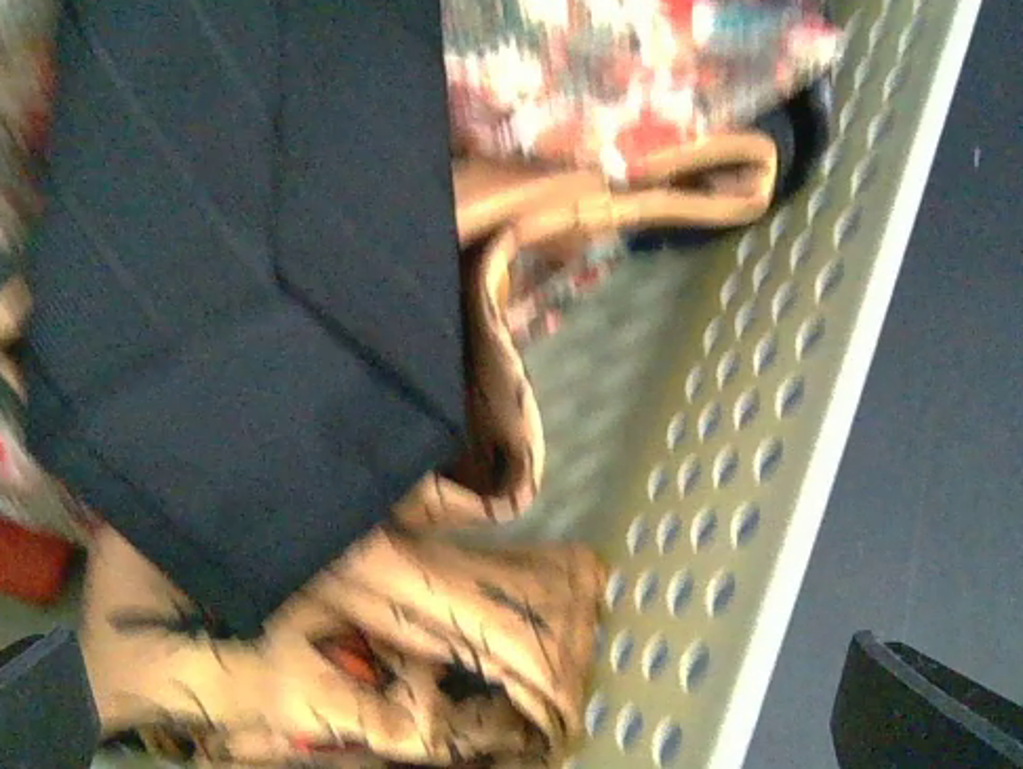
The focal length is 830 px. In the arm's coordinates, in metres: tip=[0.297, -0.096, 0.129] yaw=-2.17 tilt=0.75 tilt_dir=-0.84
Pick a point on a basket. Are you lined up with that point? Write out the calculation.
Basket: pixel (771, 418)
Going straight down, the gripper lands at: (382, 662)
Offset right in the image: about 0.082 m
Offset up in the image: about 0.051 m
Image right, in the arm's axes = (cos(yaw), sin(yaw)) = (cos(-2.17), sin(-2.17)) = (-0.564, -0.826)
Image up, in the arm's axes = (-sin(yaw), cos(yaw)) = (0.826, -0.564)
Move = offset right * image right + offset up * image up = 0.082 * (-0.564, -0.826) + 0.051 * (0.826, -0.564) = (-0.004, -0.096) m
Goal = tip + move = (0.297, -0.096) + (-0.004, -0.096) = (0.293, -0.192) m
Length of the move = sqrt((-0.004)^2 + (-0.096)^2) = 0.096 m
Lined up (within 0.02 m)? 0.096 >= 0.02, so no
